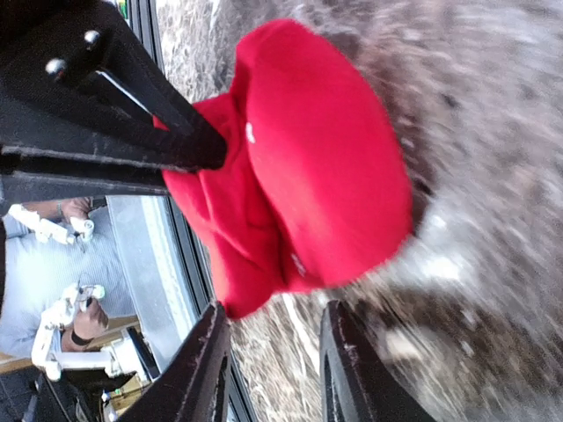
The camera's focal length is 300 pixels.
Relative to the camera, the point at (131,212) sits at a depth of 0.339 m.
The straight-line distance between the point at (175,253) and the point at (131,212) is 0.148 m.
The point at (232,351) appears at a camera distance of 0.181 m.
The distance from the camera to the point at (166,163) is 0.087 m.
